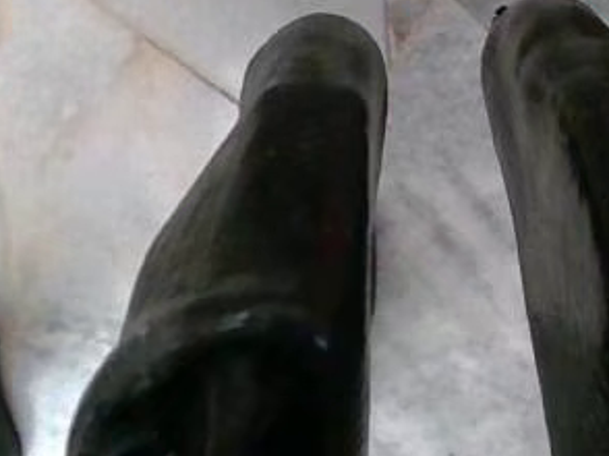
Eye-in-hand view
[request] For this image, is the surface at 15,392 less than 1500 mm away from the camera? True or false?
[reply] True
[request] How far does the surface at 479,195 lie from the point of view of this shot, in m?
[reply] Approximately 0.649 m.
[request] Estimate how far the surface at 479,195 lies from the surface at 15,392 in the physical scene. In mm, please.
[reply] 380 mm
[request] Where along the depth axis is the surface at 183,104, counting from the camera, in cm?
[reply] The depth is 65.1 cm.
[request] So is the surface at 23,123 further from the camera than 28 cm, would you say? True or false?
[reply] True
